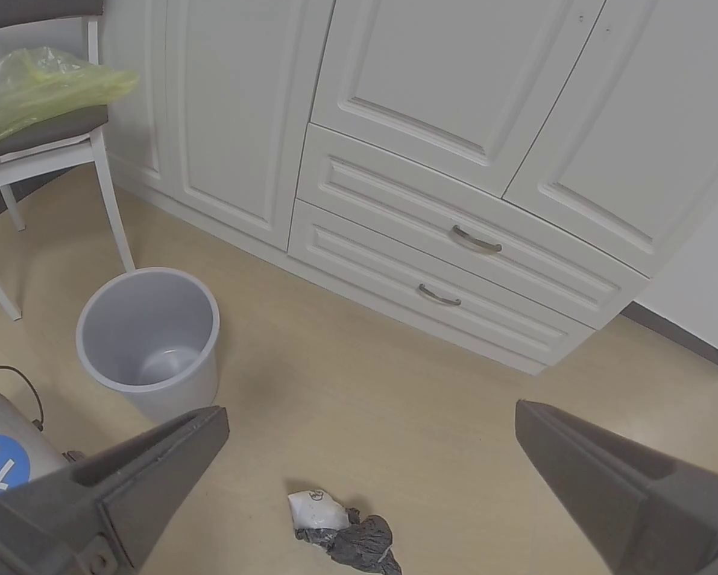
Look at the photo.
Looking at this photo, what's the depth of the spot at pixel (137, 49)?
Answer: 52.7 cm
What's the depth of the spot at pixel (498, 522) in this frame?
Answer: 56.3 cm
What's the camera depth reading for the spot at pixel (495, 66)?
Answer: 38.9 cm
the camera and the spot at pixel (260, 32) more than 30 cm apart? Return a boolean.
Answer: true
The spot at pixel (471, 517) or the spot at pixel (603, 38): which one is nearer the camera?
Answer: the spot at pixel (603, 38)
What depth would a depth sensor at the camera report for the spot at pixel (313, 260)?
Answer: 80.6 cm
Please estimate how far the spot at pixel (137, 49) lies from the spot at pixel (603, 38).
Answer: 97.0 cm
